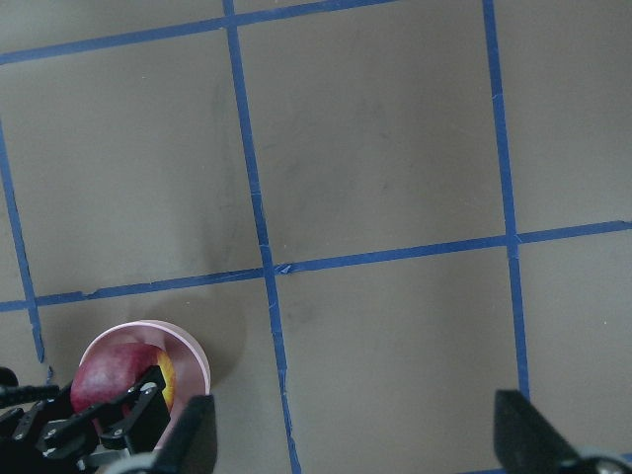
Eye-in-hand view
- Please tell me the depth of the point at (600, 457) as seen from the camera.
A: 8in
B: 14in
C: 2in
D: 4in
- D
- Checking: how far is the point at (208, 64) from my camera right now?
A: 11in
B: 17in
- B
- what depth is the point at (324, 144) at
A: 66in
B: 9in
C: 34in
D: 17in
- D
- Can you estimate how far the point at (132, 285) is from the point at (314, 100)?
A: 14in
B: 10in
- B
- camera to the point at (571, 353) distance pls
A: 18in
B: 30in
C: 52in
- A
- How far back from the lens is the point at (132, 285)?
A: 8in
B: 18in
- B
